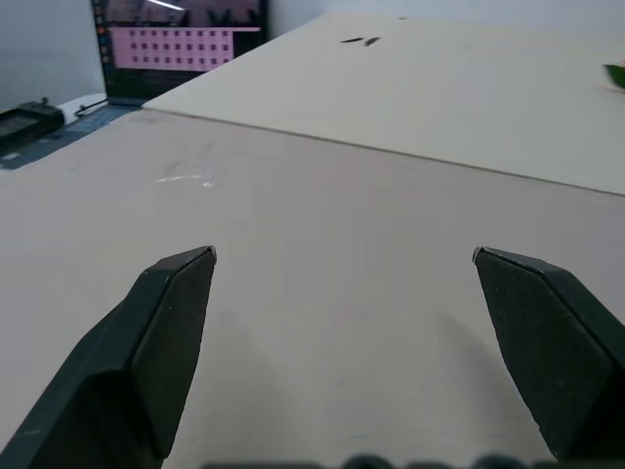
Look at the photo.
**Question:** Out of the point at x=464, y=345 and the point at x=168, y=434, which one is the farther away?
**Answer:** The point at x=464, y=345.

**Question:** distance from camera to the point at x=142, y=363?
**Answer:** 60 mm.

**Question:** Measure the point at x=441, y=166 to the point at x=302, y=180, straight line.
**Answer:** 81 mm.

